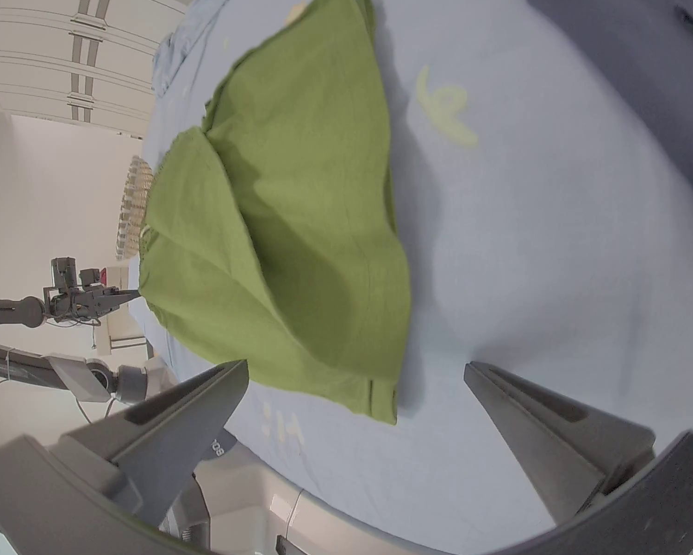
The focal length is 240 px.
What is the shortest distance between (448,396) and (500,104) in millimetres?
126

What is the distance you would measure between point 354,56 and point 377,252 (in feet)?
0.381

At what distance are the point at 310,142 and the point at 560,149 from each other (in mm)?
129

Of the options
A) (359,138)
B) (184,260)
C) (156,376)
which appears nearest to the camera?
(359,138)

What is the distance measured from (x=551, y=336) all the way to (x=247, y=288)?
0.537 feet

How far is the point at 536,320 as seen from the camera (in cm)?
7.4

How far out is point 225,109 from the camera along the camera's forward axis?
7.45 inches

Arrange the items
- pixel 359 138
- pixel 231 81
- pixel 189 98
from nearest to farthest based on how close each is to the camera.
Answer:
pixel 359 138, pixel 231 81, pixel 189 98

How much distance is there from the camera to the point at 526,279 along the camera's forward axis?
0.075m

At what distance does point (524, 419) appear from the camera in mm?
55

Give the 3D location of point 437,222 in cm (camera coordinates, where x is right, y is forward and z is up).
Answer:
(3.8, 9.6, 2.3)

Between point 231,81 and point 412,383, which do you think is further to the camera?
point 231,81

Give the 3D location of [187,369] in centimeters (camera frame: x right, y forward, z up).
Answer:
(-23.2, 30.7, -13.8)

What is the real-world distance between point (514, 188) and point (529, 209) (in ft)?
0.033

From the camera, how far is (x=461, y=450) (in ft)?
0.297

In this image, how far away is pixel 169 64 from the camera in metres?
0.571

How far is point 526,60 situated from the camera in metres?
0.062

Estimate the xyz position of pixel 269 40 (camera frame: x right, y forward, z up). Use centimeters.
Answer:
(-6.7, 13.9, 19.4)

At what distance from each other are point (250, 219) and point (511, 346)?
16.7 centimetres

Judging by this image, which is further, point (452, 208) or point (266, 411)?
point (266, 411)

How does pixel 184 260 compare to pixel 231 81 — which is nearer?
pixel 231 81

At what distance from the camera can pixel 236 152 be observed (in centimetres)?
18.5

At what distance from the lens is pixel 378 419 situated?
11.2cm
